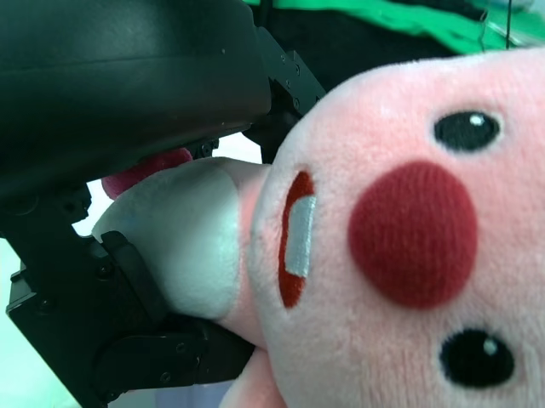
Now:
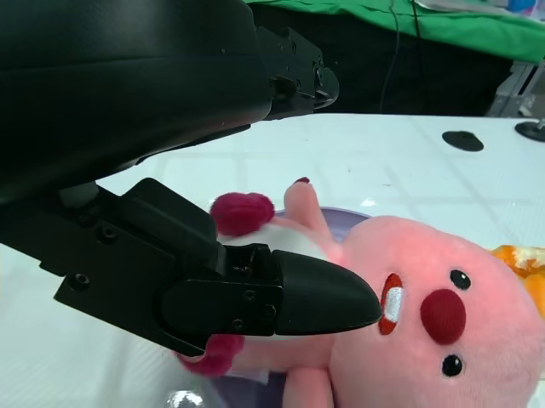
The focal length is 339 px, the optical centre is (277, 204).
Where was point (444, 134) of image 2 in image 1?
hidden
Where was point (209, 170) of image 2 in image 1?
hidden
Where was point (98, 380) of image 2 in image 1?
[43, 375]
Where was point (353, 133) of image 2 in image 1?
hidden
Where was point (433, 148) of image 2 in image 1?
hidden
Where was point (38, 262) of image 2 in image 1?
hidden
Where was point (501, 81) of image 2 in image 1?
out of view
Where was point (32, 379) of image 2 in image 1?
out of view
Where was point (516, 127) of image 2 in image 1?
out of view
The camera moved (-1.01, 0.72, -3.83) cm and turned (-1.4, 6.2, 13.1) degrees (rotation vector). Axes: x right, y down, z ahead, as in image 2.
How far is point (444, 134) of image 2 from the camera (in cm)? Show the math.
Match in image 1: hidden, so can't triangulate
Depth by eye ≈ 51.5 cm
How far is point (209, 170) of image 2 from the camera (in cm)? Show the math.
Match in image 1: hidden, so can't triangulate
Depth by eye ≈ 39.1 cm
